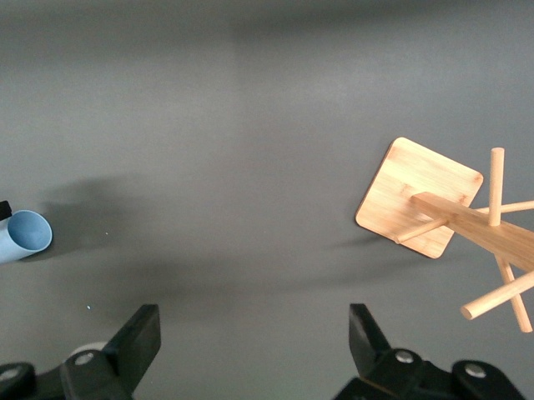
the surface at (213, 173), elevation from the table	0 mm
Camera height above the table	558 mm
